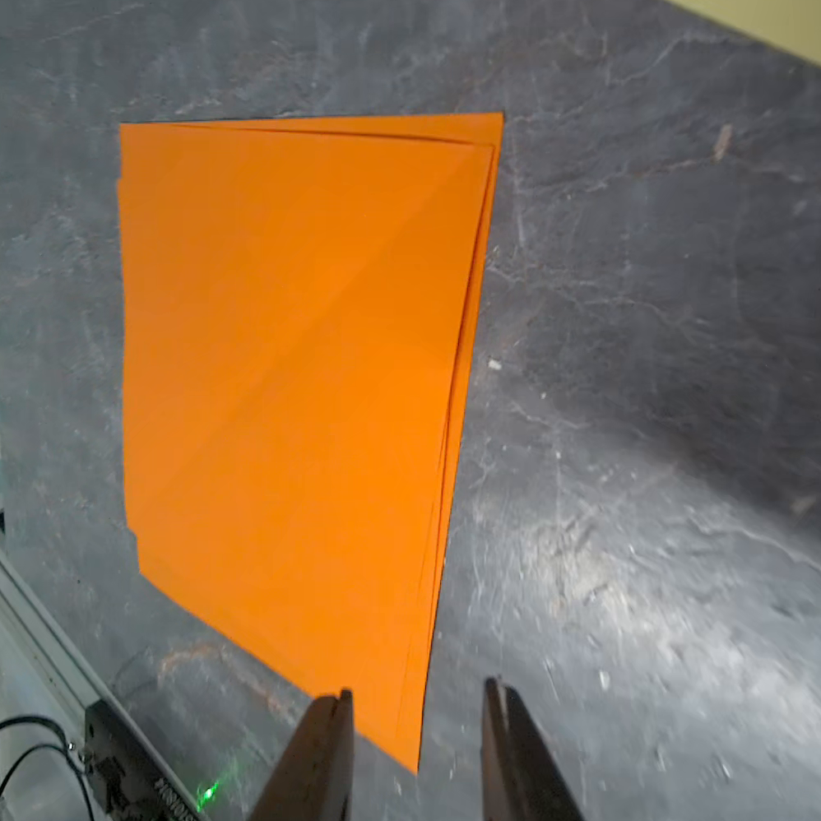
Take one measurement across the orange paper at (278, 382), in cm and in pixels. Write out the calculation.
Real size ≈ 20.7 cm
Endpoints: (243, 647), (313, 120)
Size in pixels = √((313 - 243)² + (647 - 120)²) = 532 px
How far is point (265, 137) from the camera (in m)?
0.196
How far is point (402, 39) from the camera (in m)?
0.158
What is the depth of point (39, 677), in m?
0.427
